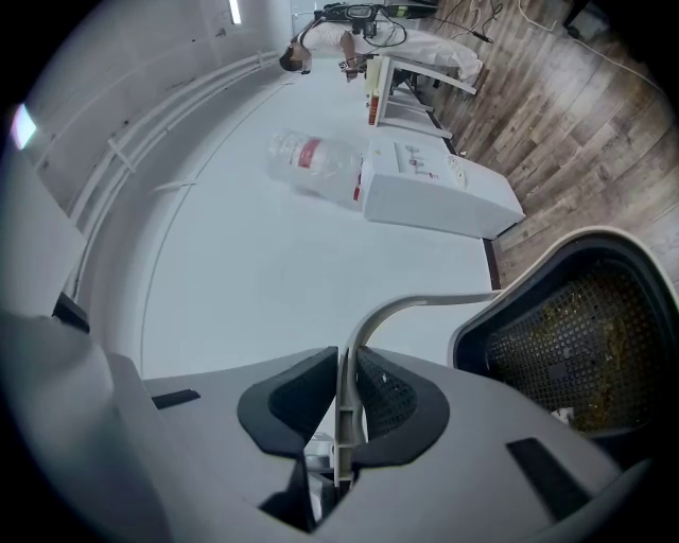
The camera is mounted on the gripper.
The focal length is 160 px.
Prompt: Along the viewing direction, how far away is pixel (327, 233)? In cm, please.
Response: approximately 74.3cm

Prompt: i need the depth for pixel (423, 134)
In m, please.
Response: approximately 1.084m

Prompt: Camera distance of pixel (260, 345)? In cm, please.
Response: approximately 57.4cm

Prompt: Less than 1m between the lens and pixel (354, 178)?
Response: yes

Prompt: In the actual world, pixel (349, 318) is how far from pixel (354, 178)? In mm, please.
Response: approximately 590mm

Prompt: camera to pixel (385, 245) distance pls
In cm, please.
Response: approximately 73.7cm

